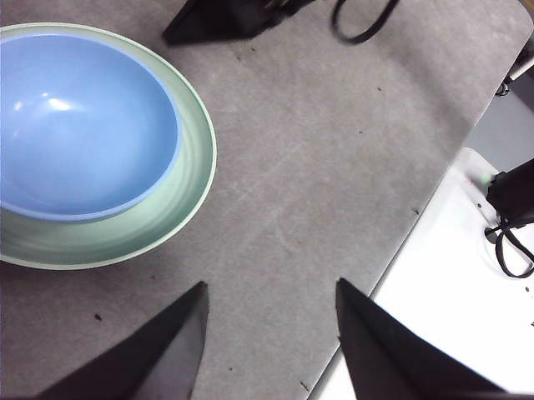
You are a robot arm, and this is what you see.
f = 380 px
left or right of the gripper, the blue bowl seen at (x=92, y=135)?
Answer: left
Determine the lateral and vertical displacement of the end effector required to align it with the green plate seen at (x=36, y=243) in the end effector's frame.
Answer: 143 millimetres left, 33 millimetres down
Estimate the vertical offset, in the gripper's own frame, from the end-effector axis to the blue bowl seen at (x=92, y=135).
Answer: 18 millimetres up
